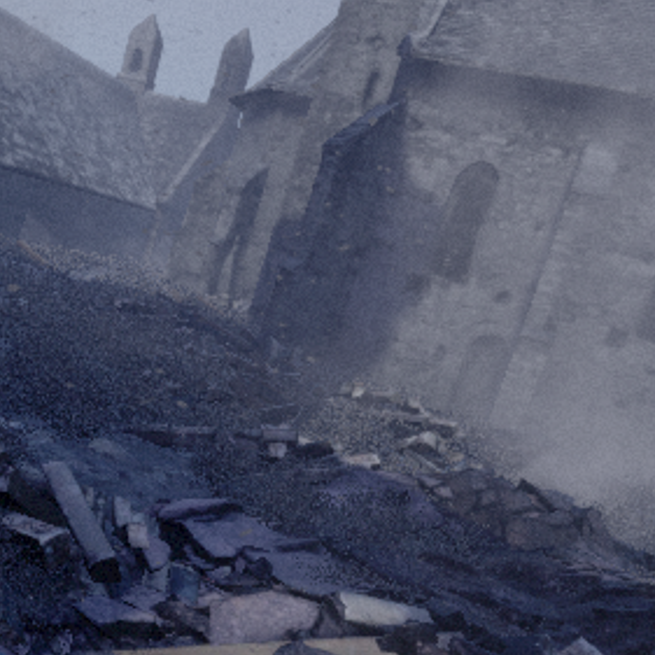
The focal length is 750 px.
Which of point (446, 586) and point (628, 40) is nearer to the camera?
point (446, 586)

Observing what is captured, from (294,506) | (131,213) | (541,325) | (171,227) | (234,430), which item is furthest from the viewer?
(171,227)

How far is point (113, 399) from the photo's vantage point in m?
8.47

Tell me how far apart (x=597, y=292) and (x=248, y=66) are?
30213 mm

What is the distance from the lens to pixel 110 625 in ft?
12.6

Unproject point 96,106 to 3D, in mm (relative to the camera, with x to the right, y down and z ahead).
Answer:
(-11227, -10576, 35633)

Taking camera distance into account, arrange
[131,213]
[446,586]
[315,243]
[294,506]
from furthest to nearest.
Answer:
[131,213], [315,243], [294,506], [446,586]

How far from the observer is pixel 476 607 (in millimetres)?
5364

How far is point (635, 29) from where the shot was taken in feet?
58.7

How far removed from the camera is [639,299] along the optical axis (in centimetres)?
1706

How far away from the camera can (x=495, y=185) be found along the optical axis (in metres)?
17.9

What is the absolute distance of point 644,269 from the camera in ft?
56.0

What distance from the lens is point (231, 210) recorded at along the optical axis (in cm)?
2461

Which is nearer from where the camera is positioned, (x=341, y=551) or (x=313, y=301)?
(x=341, y=551)

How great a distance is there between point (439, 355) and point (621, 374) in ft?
11.8

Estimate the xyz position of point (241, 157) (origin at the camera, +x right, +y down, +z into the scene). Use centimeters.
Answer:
(-326, -594, 2722)

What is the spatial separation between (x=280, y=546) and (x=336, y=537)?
85 centimetres

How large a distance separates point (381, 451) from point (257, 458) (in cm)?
310

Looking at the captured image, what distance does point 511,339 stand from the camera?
1751cm

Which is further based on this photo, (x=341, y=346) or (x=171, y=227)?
(x=171, y=227)

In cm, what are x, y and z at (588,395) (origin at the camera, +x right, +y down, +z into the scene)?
(530, 154, 1724)

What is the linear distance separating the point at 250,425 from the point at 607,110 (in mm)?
11824

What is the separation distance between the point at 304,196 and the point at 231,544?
52.4 ft
